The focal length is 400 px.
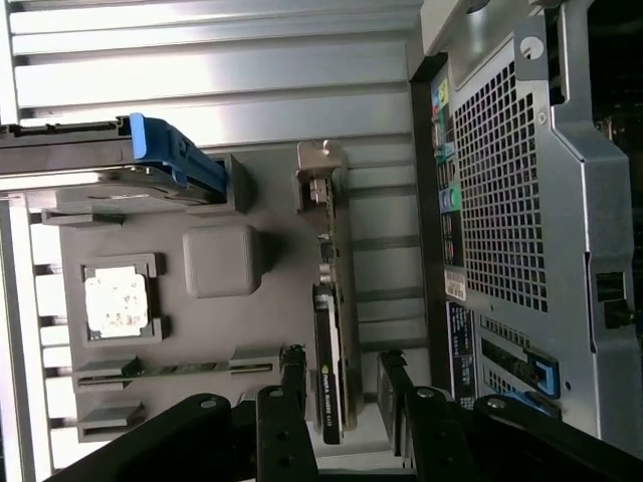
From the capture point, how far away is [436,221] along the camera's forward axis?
0.941ft

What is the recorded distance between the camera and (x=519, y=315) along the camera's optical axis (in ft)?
0.608

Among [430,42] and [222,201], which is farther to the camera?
[222,201]

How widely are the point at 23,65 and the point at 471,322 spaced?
1.280 feet

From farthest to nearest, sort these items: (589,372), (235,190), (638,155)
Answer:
1. (638,155)
2. (235,190)
3. (589,372)

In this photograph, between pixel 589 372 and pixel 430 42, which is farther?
pixel 430 42

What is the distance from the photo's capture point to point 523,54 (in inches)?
5.86

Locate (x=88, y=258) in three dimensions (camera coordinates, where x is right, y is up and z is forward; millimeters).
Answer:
(-172, -9, 291)

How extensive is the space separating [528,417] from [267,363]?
20.6 centimetres

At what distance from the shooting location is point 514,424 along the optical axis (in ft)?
0.300

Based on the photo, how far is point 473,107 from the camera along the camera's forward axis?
21.9 cm

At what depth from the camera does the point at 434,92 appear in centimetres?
27.7

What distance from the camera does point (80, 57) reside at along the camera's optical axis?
299 millimetres

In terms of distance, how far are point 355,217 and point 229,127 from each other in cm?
11.8

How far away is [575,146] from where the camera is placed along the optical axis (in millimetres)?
141

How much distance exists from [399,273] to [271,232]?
0.102 meters

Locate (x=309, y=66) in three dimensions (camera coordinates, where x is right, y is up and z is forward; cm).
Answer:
(-0.8, 13.6, 30.0)

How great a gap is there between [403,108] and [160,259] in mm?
215

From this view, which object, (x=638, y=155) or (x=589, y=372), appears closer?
(x=589, y=372)

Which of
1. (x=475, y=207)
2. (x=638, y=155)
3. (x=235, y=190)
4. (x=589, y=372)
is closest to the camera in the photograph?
(x=589, y=372)

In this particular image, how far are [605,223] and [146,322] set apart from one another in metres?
0.273

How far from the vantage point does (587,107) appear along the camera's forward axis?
0.150m

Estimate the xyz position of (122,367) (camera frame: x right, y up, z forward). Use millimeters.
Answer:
(-140, -85, 276)
